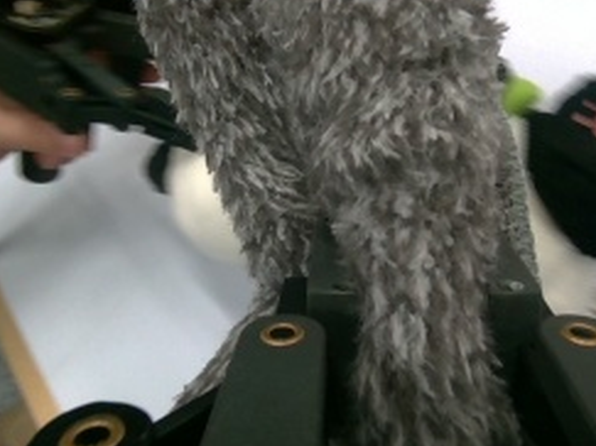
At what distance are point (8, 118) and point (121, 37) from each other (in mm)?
69

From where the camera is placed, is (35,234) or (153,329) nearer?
(153,329)

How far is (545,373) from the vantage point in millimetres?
66

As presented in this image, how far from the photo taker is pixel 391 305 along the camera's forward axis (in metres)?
0.074

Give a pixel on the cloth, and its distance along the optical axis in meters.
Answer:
[366,145], 0.079 meters

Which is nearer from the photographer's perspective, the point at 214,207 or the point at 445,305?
the point at 445,305

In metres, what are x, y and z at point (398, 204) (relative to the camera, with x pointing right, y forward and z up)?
(0.015, 0.076, 0.003)

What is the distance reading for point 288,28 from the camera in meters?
0.092

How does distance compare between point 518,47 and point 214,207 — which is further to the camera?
point 518,47

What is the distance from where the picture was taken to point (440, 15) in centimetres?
7.7

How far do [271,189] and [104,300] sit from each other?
0.289 metres

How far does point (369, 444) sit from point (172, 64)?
80mm

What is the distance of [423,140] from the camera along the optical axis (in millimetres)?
74

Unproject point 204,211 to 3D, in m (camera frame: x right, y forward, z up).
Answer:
(-0.041, 0.249, 0.005)

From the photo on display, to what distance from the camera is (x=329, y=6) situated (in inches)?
3.33

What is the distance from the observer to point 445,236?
74 mm

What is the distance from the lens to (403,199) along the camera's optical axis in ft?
0.249

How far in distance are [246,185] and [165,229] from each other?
0.901 ft
